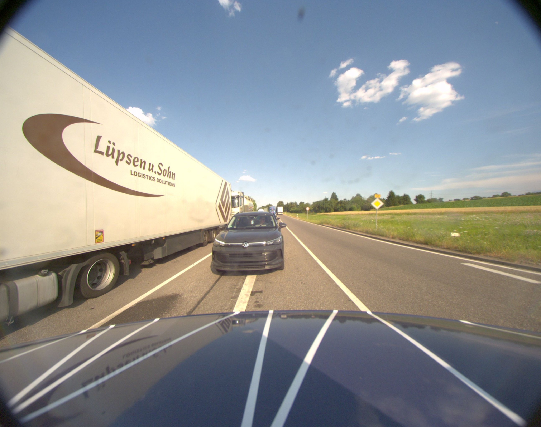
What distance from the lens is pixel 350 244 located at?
9445 mm

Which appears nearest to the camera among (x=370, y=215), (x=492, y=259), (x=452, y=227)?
(x=492, y=259)

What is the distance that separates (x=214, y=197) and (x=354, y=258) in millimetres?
7736

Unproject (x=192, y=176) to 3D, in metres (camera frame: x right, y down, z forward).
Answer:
(-3.28, -1.63, 7.85)

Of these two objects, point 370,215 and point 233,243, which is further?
point 370,215

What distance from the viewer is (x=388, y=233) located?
11184mm

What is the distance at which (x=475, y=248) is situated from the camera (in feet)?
21.1

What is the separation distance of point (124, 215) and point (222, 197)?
8.08 meters

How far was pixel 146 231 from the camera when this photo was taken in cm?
502

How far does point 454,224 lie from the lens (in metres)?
13.8

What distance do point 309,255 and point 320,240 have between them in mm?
3838

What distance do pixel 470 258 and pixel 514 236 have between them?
4.66 m

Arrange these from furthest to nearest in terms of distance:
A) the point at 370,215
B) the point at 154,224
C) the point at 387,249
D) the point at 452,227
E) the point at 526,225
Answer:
1. the point at 370,215
2. the point at 452,227
3. the point at 526,225
4. the point at 387,249
5. the point at 154,224

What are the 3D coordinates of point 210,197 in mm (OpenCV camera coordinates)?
(-3221, -951, 10054)

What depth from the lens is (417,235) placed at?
10.2 metres

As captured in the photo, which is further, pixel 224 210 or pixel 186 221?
pixel 224 210

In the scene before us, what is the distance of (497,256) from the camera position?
5670mm

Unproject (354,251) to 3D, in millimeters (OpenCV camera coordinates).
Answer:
(3407, 1480, 7782)

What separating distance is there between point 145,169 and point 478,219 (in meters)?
23.3

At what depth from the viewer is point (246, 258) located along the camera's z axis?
13.7 ft

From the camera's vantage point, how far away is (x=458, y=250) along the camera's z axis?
6494 millimetres

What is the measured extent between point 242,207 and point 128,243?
542 inches

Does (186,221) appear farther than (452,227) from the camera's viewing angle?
No
